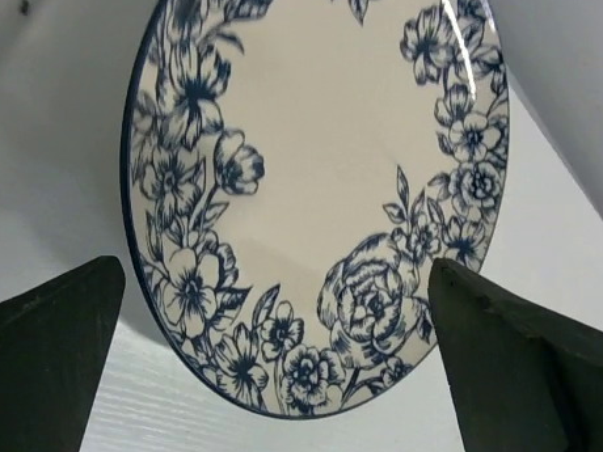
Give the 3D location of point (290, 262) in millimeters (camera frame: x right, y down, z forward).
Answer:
(-5, 15, 216)

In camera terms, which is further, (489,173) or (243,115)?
(489,173)

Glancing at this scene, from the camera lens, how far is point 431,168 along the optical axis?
0.268m

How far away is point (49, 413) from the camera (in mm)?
106

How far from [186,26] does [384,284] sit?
0.157m

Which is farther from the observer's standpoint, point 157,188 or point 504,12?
point 504,12

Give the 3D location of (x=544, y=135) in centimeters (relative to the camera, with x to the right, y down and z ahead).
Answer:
(17.3, -6.4, 36.3)

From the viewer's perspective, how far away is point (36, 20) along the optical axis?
160 millimetres

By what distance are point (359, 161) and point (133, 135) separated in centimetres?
11.8

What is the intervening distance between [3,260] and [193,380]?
0.092 metres

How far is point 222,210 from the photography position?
0.616 ft

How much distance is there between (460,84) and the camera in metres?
0.267

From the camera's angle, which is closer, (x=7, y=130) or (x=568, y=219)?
(x=7, y=130)

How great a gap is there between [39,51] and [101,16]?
2.4cm

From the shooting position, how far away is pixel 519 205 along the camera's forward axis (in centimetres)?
35.3

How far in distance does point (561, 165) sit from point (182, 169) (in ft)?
1.035

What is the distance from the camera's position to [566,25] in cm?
33.3

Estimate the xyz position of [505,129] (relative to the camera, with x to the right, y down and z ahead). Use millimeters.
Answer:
(113, -54, 284)

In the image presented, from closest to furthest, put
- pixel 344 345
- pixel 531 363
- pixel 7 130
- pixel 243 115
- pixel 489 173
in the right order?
1. pixel 531 363
2. pixel 7 130
3. pixel 243 115
4. pixel 344 345
5. pixel 489 173

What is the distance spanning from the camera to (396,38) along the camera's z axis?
23.5 centimetres

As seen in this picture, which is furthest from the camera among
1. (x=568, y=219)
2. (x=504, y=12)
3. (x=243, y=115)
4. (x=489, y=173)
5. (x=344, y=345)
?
(x=568, y=219)

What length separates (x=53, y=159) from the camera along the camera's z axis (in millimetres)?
170

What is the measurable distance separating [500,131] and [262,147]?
0.502 feet
